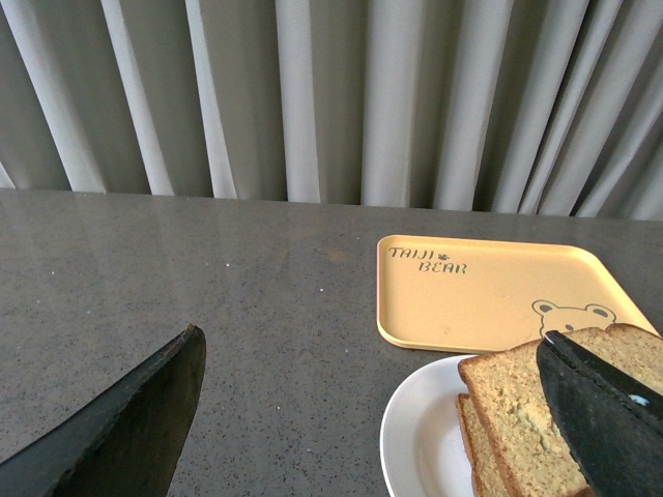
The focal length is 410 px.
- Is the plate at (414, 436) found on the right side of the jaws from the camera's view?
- yep
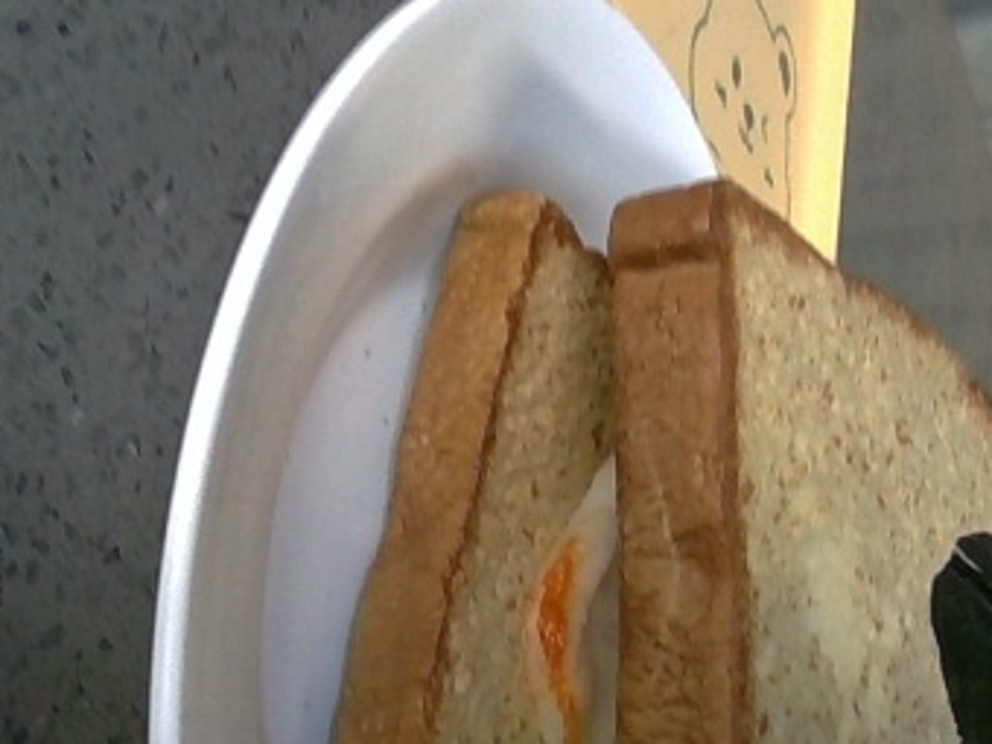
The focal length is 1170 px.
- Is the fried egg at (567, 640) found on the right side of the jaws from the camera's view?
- yep
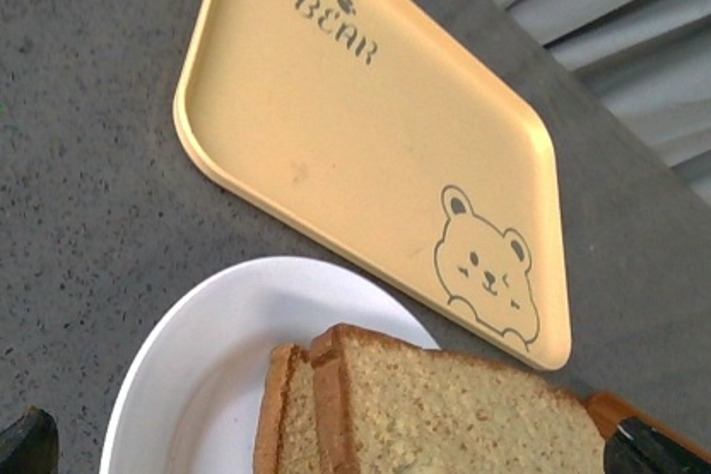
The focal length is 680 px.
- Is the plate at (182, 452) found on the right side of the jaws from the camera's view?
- nope
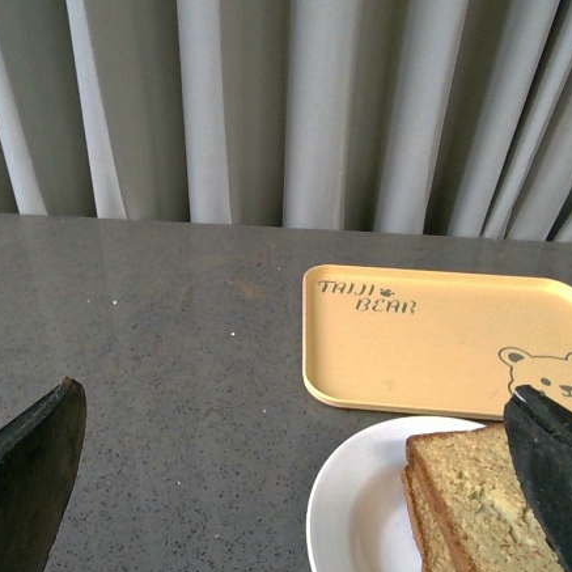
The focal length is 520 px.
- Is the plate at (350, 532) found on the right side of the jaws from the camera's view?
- yep
